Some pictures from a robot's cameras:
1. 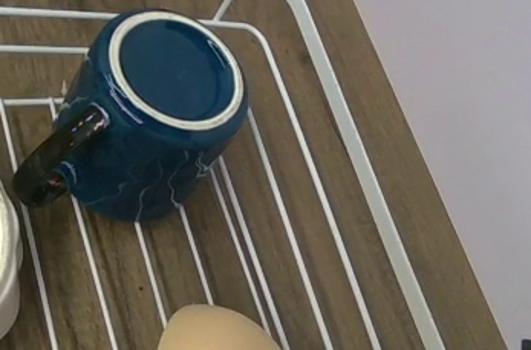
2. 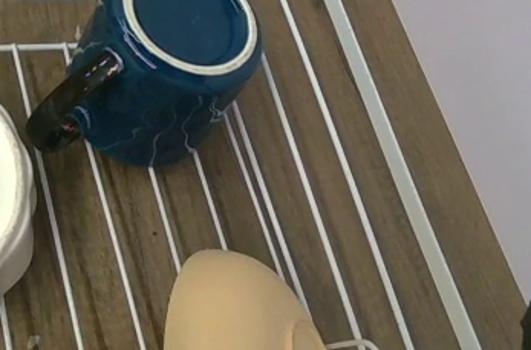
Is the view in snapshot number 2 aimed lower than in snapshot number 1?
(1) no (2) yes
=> (2) yes
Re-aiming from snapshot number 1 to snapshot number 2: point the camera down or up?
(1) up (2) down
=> (2) down
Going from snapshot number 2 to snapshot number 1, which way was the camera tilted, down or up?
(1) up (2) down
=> (1) up
